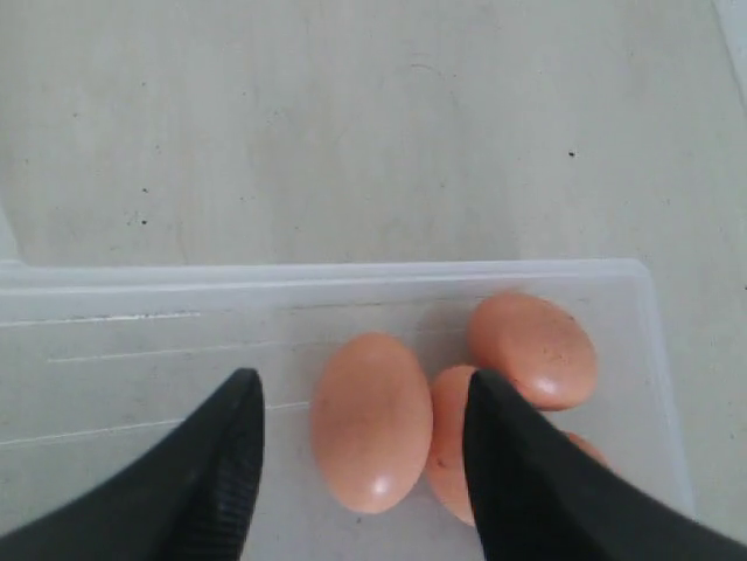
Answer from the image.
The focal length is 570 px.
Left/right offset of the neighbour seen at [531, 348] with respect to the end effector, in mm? Right by 61 millimetres
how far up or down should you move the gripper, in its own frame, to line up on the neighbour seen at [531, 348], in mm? Down by 36 millimetres
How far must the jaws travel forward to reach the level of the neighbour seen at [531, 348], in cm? About 8.6 centimetres
